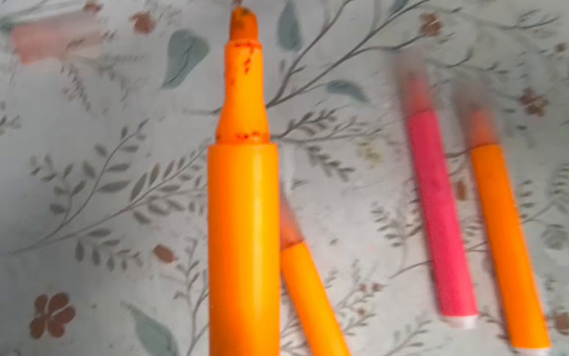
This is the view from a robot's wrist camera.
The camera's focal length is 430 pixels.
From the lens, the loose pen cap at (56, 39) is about 0.177 m away.
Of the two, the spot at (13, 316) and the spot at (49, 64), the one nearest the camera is the spot at (13, 316).
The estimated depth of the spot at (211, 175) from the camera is 0.086 m.
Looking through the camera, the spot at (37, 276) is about 0.164 m away.
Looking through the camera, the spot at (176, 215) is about 0.188 m away.
